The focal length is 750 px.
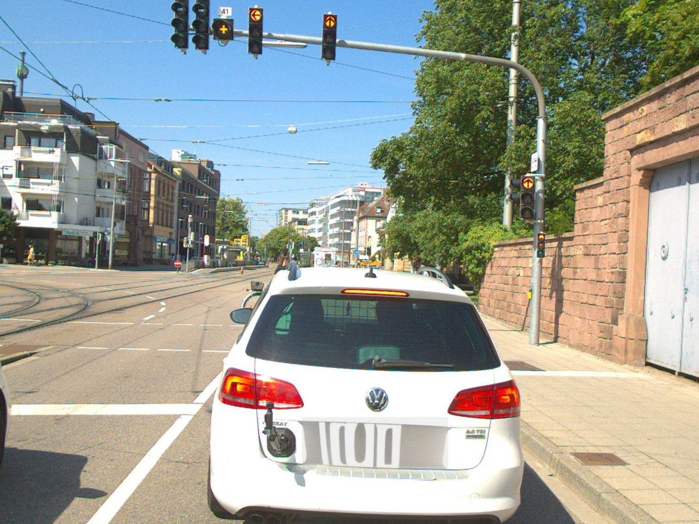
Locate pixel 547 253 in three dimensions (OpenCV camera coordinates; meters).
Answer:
(3.80, -0.15, 14.40)

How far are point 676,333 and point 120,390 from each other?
7.56 meters

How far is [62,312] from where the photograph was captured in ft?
62.8

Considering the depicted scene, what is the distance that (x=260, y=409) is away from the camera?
3.68 m

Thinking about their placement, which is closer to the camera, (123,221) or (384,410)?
(384,410)

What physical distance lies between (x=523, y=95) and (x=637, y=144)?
18.3 meters

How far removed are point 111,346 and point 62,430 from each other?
6.11 m

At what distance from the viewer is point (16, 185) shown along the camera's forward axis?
222 feet

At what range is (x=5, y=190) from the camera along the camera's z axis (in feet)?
228

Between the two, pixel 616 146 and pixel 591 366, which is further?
pixel 616 146

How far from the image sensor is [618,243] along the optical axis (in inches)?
477

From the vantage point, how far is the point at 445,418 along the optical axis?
11.8 feet

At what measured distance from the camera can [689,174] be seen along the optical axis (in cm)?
1045

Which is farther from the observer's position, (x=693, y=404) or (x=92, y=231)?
(x=92, y=231)

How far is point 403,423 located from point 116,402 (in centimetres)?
493

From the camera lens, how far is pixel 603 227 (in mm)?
12853

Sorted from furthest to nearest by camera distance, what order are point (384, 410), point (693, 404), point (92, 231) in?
point (92, 231) > point (693, 404) > point (384, 410)

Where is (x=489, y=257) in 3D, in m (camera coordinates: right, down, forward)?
(4.03, -0.13, 21.60)

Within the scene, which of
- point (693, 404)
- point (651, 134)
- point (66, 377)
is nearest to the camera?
point (693, 404)

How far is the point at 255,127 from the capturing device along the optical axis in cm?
4200

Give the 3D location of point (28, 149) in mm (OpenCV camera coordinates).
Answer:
(-29892, -9987, 69493)

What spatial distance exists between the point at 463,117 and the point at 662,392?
17106 mm

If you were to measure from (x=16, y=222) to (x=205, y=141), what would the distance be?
4745cm
